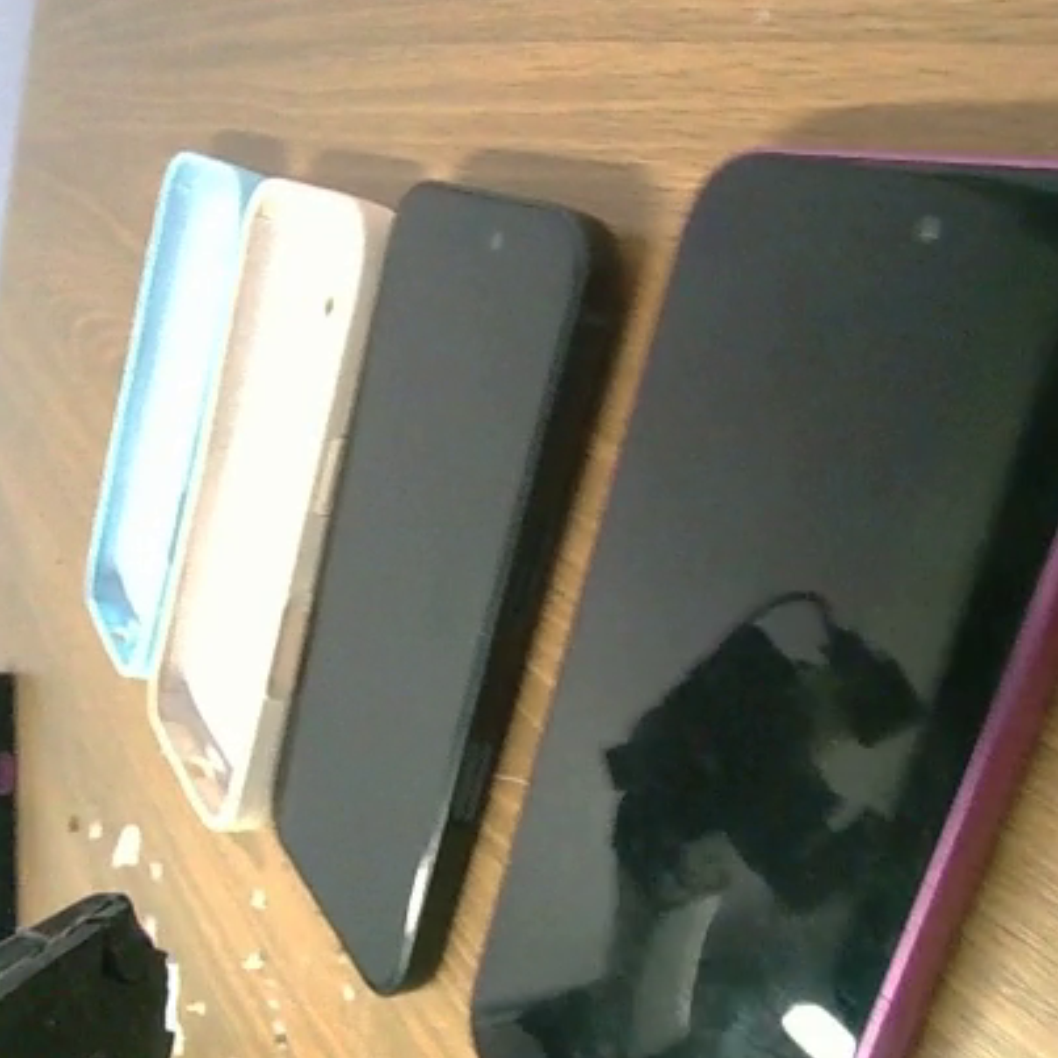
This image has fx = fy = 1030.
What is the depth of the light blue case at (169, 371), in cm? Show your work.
Physical size ≈ 15.3 cm
Edge pixels: (109, 656), (215, 160)
Apparent size = √((215 - 109)² + (656 - 160)²) = 507 px
Depth = focal length · physical size / apparent size = 1030 · 15.3 / 507 = 31.1 cm
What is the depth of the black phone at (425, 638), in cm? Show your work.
Physical size ≈ 14.5 cm
Edge pixels: (355, 964), (520, 199)
Apparent size = √((520 - 355)² + (964 - 199)²) = 783 px
Depth = focal length · physical size / apparent size = 1030 · 14.5 / 783 = 19.1 cm
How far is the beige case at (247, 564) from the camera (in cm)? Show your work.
Physical size ≈ 15.2 cm
Edge pixels: (197, 811), (323, 191)
Apparent size = √((323 - 197)² + (811 - 191)²) = 633 px
Depth = focal length · physical size / apparent size = 1030 · 15.2 / 633 = 24.7 cm
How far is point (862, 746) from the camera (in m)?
0.11
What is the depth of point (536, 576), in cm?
17.0
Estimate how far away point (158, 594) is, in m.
0.31
